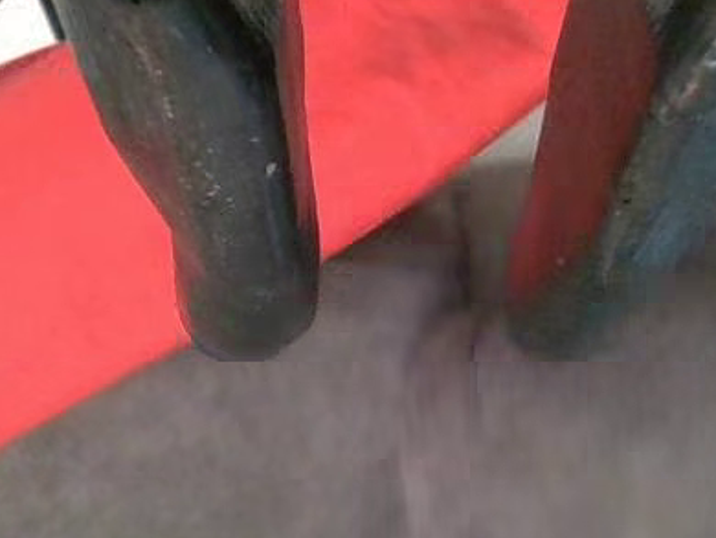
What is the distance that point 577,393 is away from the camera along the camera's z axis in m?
0.313

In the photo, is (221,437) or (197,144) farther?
(221,437)

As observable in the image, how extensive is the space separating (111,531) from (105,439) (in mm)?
60

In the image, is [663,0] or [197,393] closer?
[663,0]

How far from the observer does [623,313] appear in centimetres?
8.4

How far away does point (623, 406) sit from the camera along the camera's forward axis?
30.2 cm

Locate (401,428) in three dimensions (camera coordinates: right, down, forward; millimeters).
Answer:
(23, 88, 389)

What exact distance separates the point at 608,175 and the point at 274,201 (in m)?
0.030

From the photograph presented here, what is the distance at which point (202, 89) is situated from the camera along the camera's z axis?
0.058 meters

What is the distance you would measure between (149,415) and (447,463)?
169 millimetres

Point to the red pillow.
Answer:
(6, 278)

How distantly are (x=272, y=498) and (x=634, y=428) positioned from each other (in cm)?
21.1

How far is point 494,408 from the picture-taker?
33.5 cm

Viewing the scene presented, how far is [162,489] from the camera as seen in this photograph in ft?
1.350

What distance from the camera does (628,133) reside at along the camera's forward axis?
0.063 metres

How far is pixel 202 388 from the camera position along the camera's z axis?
1.289 feet

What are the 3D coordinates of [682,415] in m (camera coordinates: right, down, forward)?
(0.133, 0.060, 0.292)

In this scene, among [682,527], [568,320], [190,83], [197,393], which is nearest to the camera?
[190,83]
